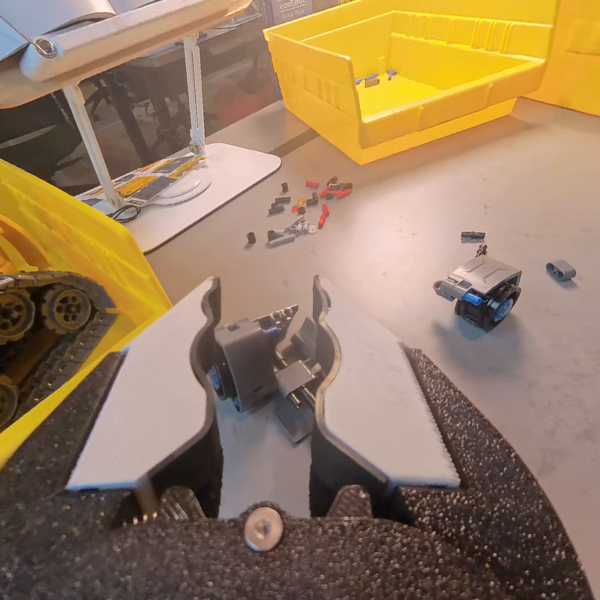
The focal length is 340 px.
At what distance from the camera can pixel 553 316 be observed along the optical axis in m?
0.218

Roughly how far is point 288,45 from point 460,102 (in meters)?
0.221

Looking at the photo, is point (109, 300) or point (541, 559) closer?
point (541, 559)

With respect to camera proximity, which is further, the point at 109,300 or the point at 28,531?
the point at 109,300

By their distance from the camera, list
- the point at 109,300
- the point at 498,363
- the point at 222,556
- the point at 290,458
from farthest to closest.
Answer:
the point at 109,300, the point at 498,363, the point at 290,458, the point at 222,556

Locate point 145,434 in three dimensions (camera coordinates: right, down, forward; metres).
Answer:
(-0.033, 0.029, 0.067)

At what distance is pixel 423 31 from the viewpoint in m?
0.503

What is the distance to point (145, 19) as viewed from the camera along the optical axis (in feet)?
0.884

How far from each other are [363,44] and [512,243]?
0.457 metres

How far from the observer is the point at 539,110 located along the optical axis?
1.355ft

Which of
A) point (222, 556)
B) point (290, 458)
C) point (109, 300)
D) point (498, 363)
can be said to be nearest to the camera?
point (222, 556)

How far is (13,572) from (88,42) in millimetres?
321

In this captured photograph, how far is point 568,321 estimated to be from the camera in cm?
21.5

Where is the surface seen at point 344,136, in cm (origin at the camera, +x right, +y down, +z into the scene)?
(4.5, -18.0, 39.0)

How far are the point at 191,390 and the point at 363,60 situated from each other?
0.645 metres

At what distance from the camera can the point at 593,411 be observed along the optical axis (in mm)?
176

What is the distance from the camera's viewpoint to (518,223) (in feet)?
0.929

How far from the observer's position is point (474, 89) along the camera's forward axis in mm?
356

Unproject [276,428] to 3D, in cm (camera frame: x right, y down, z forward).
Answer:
(-1.5, 7.4, 18.8)

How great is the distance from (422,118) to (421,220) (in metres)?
0.123

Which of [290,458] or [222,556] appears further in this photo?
[290,458]

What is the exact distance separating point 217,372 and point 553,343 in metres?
0.192

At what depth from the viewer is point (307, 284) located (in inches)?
10.60
